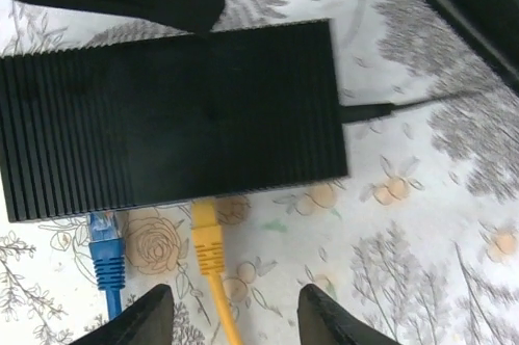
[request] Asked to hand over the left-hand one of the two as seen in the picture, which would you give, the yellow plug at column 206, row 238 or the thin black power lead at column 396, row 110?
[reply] the yellow plug
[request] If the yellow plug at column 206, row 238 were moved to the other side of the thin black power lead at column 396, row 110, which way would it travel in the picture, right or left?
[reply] right
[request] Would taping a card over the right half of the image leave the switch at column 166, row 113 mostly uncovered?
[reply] yes
